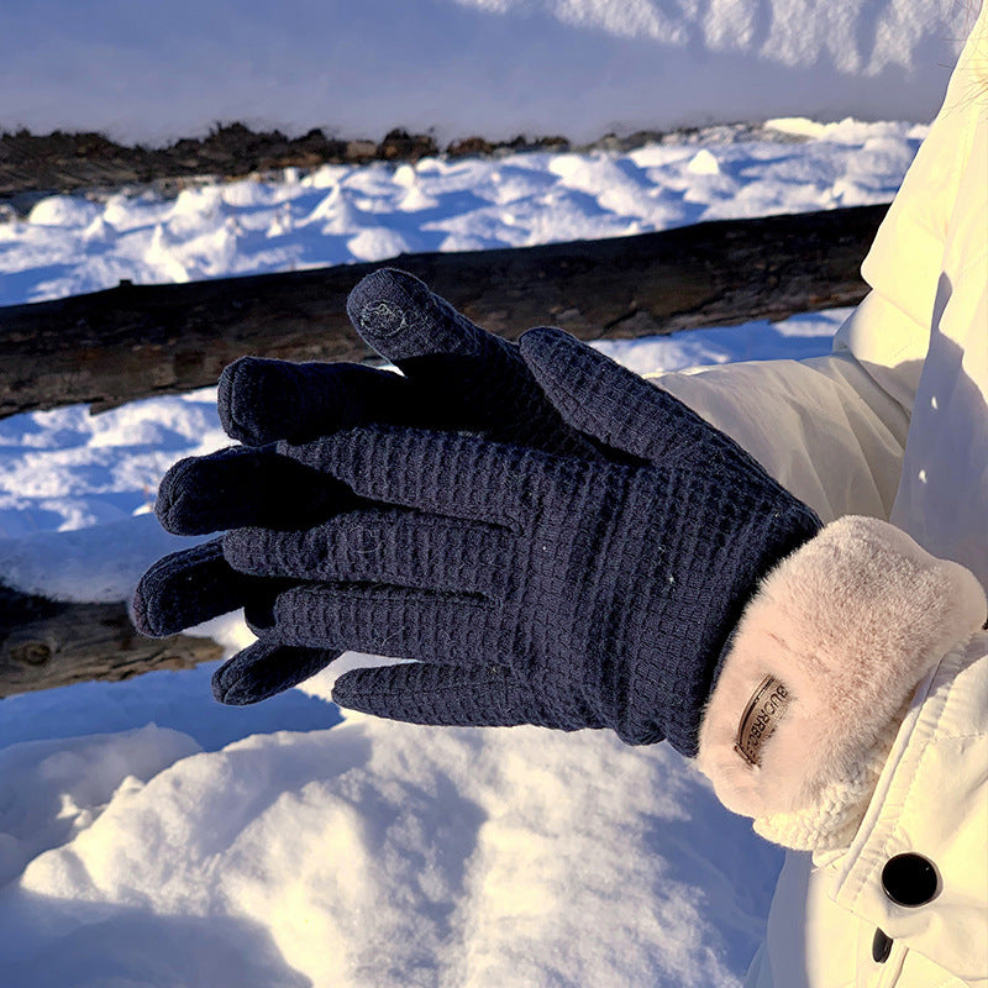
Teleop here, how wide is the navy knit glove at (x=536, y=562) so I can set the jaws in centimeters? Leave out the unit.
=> 13.1
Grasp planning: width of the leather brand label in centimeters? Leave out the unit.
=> 1.1
